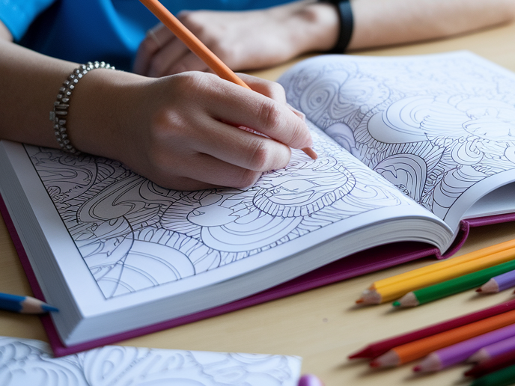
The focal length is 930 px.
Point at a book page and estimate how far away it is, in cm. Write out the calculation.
Position in the image: (196, 222)
Edge pixels: (43, 230), (430, 215)
Span in pixels = √((430 - 43)² + (230 - 215)²) = 387 px
Real span ≈ 21.0 cm
Distance = focal length × real span / span in pixels = 930 × 21.0 / 387 = 50.5 cm
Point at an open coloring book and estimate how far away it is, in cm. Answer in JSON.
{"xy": [327, 201], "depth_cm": 50.6}
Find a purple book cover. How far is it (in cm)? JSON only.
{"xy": [315, 275], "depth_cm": 48.3}
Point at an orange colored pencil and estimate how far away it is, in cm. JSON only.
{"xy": [508, 254], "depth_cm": 48.3}
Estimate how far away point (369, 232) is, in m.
0.482
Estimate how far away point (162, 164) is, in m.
0.528
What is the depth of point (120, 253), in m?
0.476
